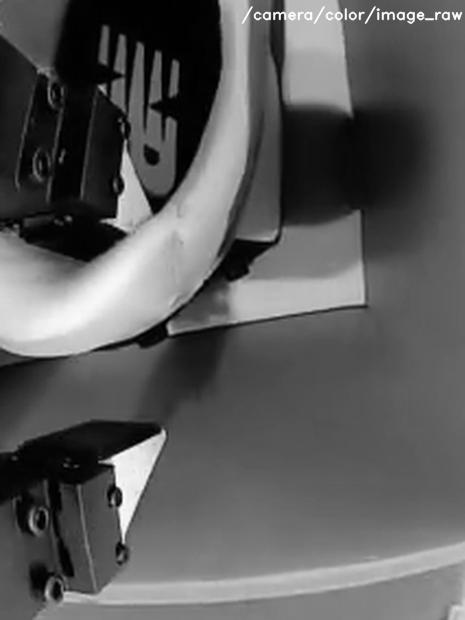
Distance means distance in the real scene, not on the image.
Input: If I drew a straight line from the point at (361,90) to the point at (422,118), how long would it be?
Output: 54 millimetres
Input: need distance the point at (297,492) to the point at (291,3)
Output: 176 millimetres
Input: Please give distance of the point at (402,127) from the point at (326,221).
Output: 70 millimetres
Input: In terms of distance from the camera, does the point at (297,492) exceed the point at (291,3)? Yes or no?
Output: No
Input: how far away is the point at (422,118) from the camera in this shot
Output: 105 millimetres
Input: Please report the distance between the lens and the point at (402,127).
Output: 120 millimetres
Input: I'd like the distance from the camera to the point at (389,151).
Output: 135 millimetres
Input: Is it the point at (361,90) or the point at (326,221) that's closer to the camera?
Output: The point at (361,90)
